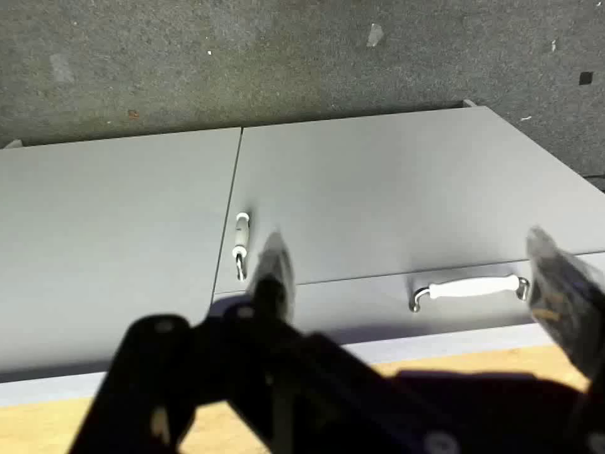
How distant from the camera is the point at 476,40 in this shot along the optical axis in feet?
4.143

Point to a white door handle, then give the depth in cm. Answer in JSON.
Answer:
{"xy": [242, 237], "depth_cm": 66.4}

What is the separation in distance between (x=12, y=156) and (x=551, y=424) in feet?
4.203

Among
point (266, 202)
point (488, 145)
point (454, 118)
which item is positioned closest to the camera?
point (266, 202)

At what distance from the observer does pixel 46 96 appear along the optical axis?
125.6 centimetres

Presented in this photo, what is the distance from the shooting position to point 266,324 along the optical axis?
11.3 centimetres

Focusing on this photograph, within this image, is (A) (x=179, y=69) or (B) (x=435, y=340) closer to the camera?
(B) (x=435, y=340)

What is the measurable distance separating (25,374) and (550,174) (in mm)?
866

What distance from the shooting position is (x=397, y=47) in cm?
126.0

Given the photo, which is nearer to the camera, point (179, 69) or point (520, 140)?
point (520, 140)

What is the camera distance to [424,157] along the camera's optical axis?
951mm

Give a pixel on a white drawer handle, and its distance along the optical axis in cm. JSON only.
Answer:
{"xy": [474, 287], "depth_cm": 54.3}

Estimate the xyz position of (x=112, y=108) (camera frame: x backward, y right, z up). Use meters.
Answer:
(-1.282, -0.520, 0.326)

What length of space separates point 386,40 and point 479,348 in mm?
1007

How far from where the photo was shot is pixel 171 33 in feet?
3.927

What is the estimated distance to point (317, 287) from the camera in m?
0.596

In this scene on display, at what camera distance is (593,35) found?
1273 millimetres

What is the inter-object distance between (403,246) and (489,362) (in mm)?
228

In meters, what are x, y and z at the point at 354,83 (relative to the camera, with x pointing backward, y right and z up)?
(-1.302, 0.147, 0.405)
